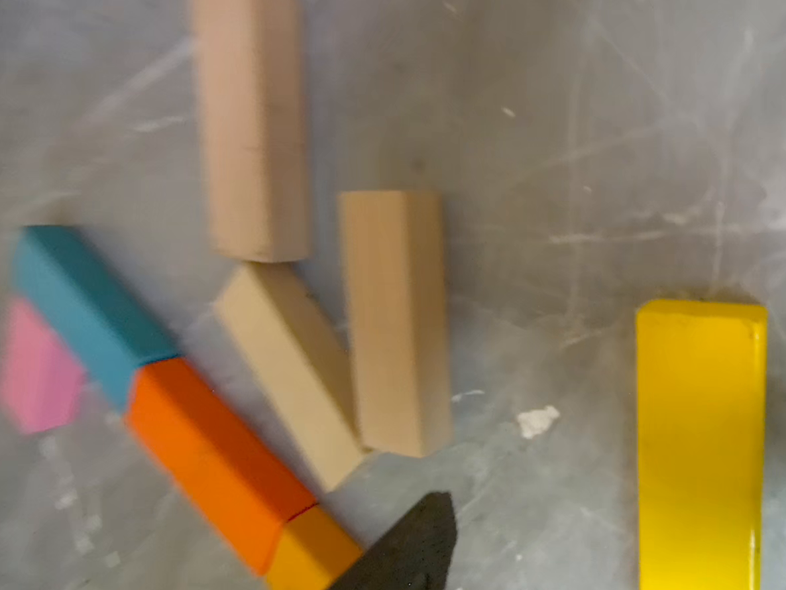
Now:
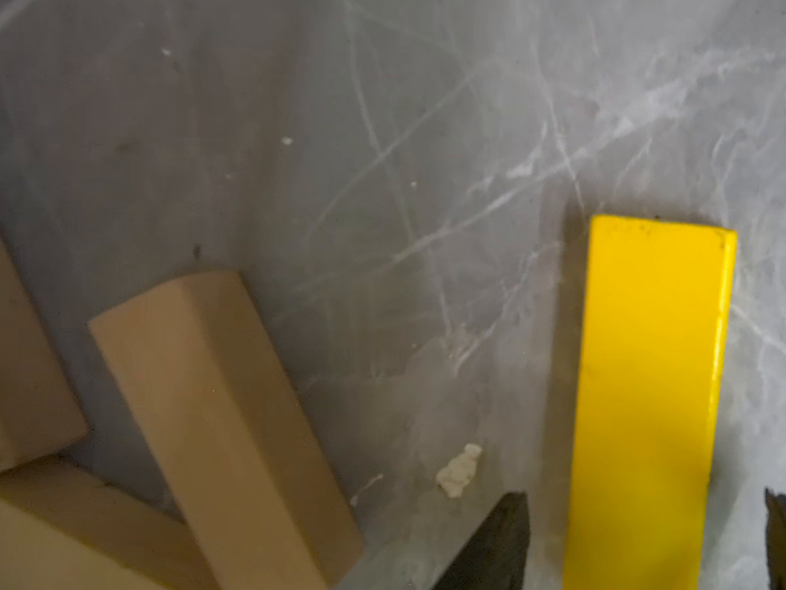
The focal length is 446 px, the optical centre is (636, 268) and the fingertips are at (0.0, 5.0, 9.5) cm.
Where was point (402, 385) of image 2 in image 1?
[520, 336]
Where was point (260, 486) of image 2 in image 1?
[403, 361]
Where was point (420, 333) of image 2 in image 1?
[547, 305]
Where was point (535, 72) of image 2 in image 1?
[723, 142]
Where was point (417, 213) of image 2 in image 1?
[581, 213]
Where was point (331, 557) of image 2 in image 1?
[430, 432]
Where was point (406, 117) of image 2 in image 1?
[603, 132]
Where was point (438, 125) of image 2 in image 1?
[625, 151]
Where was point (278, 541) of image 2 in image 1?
[401, 404]
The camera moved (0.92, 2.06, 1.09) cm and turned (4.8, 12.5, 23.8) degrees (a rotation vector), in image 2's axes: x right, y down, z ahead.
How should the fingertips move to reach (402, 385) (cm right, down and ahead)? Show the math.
Same point in image 1: (520, 336)
Lens distortion: small
Without the rotation = (520, 336) rotated by (-4.8, -12.5, -23.8) degrees = (458, 448)
Parallax in y = 448 - 385 = 63 px
Pixels from centre = 448 - 268 = 180 px
Depth = (focal length · move down - pixels from centre · move ahead) / parallax = (446 · 2.06 - 180 · 1.09) / 63 = (918.76 - 196.2) / 63 = 722.56 / 63 = 11.5 cm
Right of the camera ≈ -6.1 cm
Down from the camera ≈ 2.8 cm
From the fingertips = (right, down, depth) - fingertips = (-6.1, 2.8, 11.5) - (0.0, 5.0, 9.5) = (-6.1, -2.2, 2.0) cm
Between the fingers? no
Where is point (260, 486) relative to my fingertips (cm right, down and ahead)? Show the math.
Same point in image 1: (403, 361)
Lens distortion: small
Without the rotation = (403, 361) rotated by (-4.8, -12.5, -23.8) degrees = (334, 542)
Parallax in x = 334 - 260 = 74 px
Pixels from centre = 334 - 636 = -302 px
Depth = (focal length · move right - pixels from centre · move ahead) / parallax = (446 · 0.92 - (-302) · 1.09) / 74 = (410.32 - (-329.18)) / 74 = 739.5 / 74 = 10.0 cm
Right of the camera ≈ -8.5 cm
Down from the camera ≈ 4.6 cm
From the fingertips = (right, down, depth) - fingertips = (-8.5, 4.6, 10.0) - (0.0, 5.0, 9.5) = (-8.5, -0.4, 0.5) cm
Between the fingers? no
